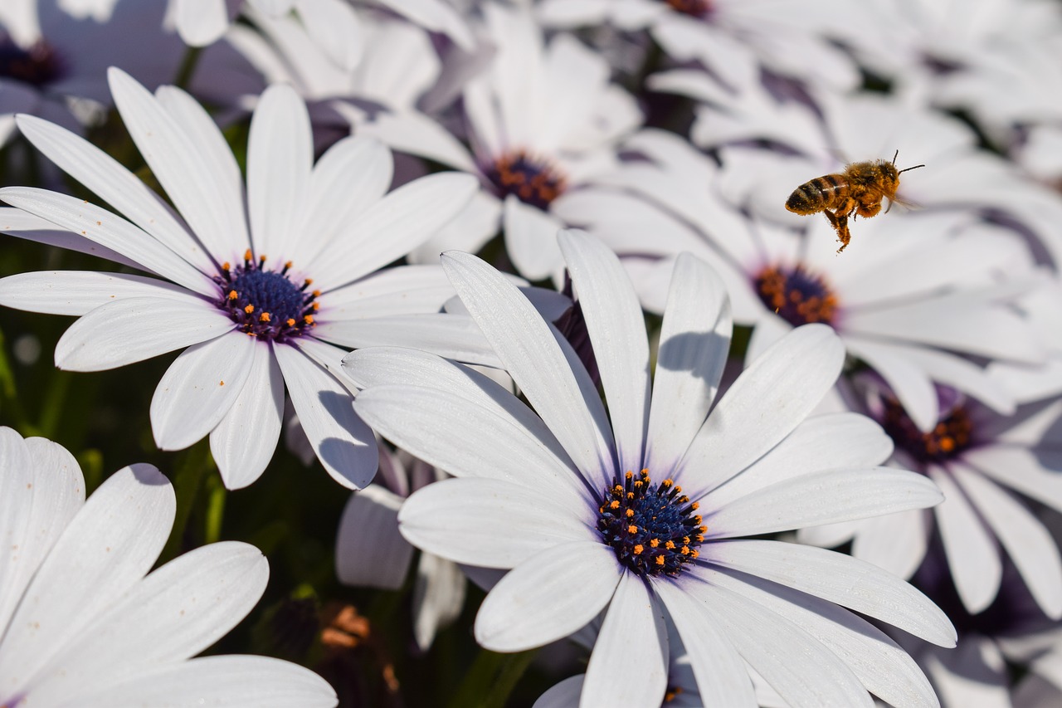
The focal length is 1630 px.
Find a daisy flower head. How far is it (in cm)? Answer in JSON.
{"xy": [656, 491], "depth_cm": 18.9}
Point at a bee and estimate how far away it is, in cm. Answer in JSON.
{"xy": [850, 193], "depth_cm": 21.2}
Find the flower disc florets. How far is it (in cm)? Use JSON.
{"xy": [650, 525], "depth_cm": 18.1}
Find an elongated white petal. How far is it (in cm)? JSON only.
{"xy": [838, 583], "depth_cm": 17.6}
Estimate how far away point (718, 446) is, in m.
0.191
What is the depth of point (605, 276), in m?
0.188
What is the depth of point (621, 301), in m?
0.189
